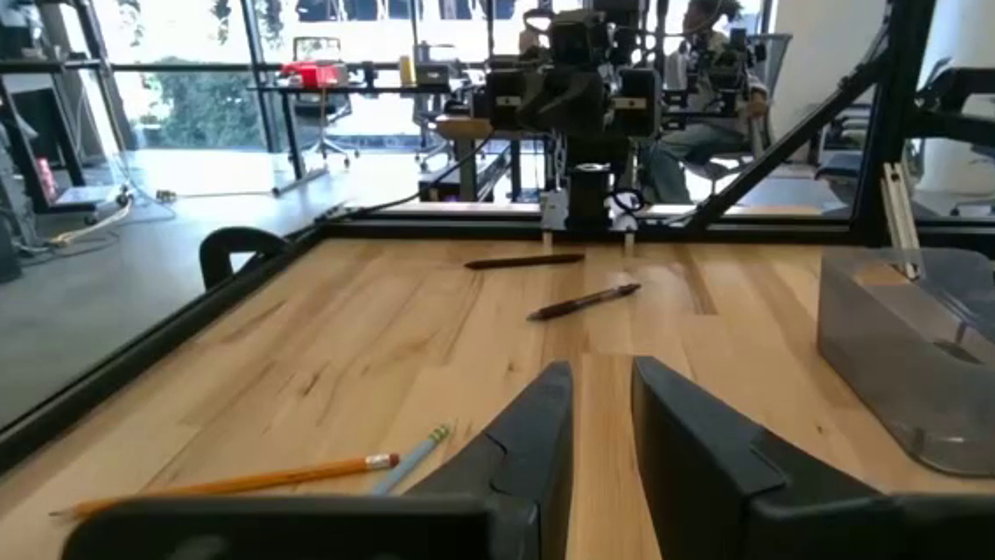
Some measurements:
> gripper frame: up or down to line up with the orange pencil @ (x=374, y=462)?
down
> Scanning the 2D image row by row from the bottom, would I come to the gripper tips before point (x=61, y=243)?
yes
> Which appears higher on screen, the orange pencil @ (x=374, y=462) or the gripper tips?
the gripper tips
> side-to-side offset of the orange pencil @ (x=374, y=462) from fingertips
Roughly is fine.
left: 118 millimetres
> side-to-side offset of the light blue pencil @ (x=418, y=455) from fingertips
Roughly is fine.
left: 93 millimetres
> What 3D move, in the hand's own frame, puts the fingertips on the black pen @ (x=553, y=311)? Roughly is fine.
left: 5 millimetres; down: 158 millimetres; forward: 418 millimetres
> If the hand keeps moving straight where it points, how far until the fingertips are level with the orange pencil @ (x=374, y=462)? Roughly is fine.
198 millimetres
